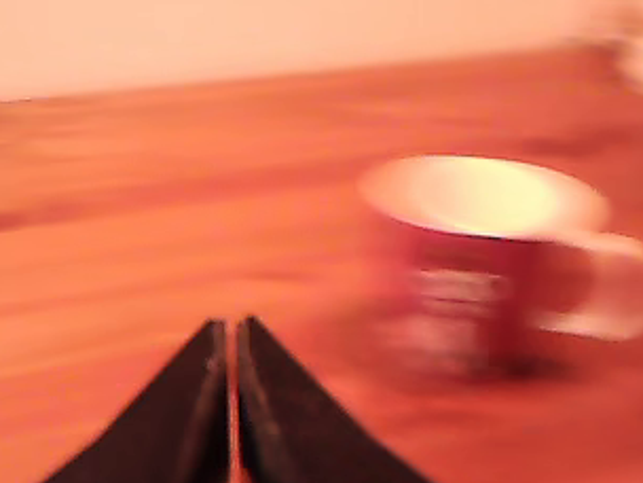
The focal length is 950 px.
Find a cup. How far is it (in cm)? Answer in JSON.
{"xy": [483, 246], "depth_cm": 40.0}
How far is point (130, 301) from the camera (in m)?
0.483
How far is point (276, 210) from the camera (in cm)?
57.2
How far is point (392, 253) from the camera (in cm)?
43.4
